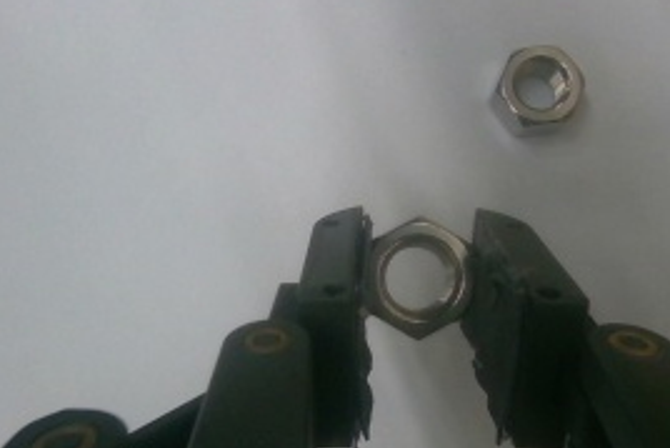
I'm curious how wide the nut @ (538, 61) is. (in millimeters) roughly 20 millimeters
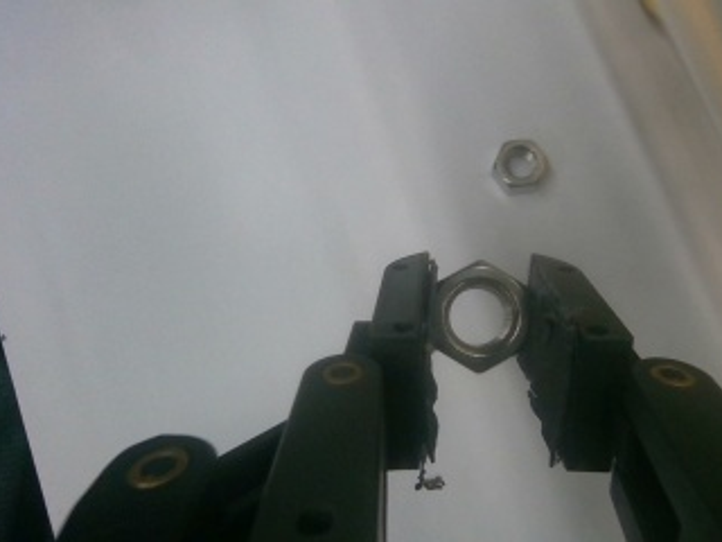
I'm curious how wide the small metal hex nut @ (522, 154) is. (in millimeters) roughly 23 millimeters
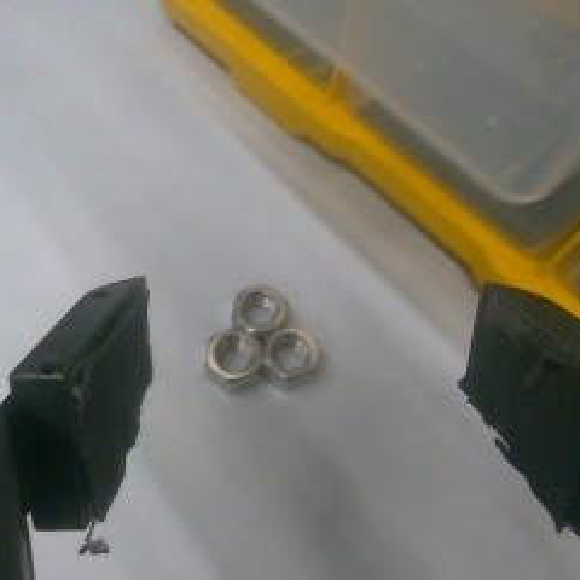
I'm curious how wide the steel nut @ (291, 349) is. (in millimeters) roughly 20 millimeters
